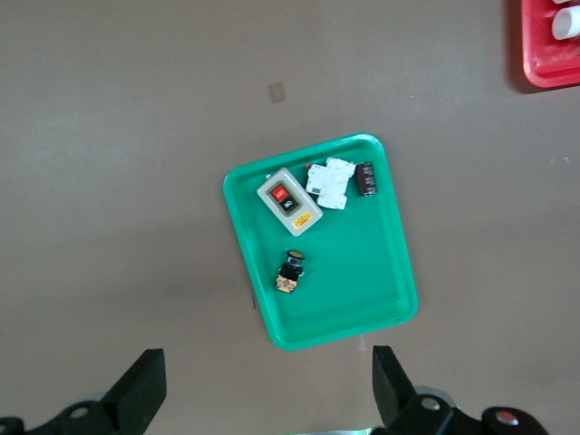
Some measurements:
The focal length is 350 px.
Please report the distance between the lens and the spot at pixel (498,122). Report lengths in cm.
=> Somewhere near 56.6 centimeters.
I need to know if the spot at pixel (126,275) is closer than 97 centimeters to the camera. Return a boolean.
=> True
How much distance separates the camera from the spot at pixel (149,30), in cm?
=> It's 54.8 centimeters away.
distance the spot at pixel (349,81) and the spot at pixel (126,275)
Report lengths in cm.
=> 51.1 centimeters or so.
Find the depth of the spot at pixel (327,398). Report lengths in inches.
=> That's 26.3 inches.
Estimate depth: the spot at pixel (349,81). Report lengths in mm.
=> 558 millimeters, roughly.
